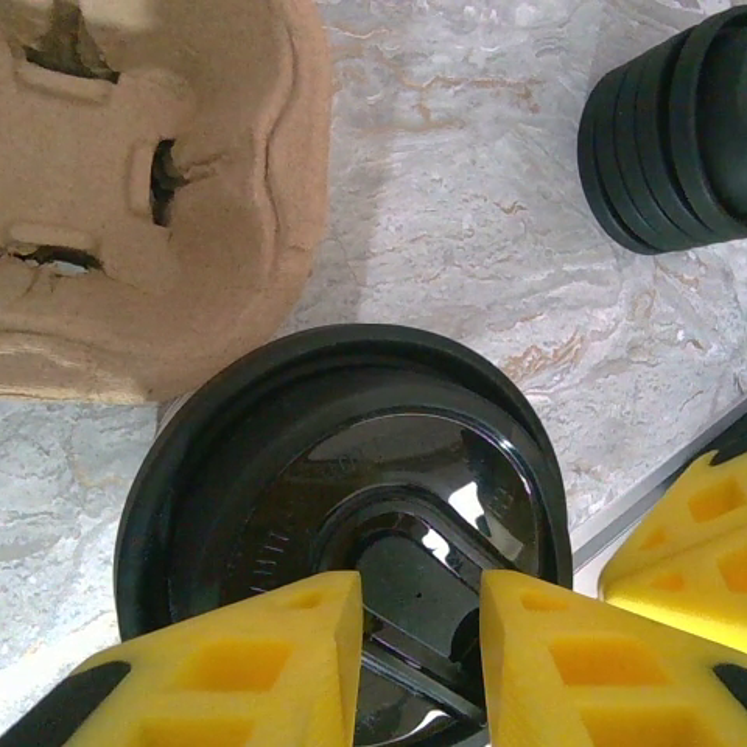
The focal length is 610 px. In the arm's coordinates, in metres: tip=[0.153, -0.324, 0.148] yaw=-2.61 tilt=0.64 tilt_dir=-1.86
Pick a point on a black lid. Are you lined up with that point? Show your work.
Black lid: at (375, 450)
Going straight down, the gripper lands at: (394, 584)
Offset right in the picture ≈ -0.003 m
Offset up in the picture ≈ 0.023 m
Picture right, in the arm's axes = (cos(yaw), sin(yaw)) = (cos(-2.61), sin(-2.61)) = (-0.862, -0.507)
Picture up, in the arm's axes = (-sin(yaw), cos(yaw)) = (0.507, -0.862)
Move = offset right × picture right + offset up × picture up = -0.003 × (-0.862, -0.507) + 0.023 × (0.507, -0.862) = (0.014, -0.018) m
Goal = tip + move = (0.153, -0.324) + (0.014, -0.018) = (0.167, -0.342) m
Distance to move = √(0.014² + (-0.018)²) = 0.023 m
Lined up (within 0.02 m)? 0.023 ≥ 0.02, so no
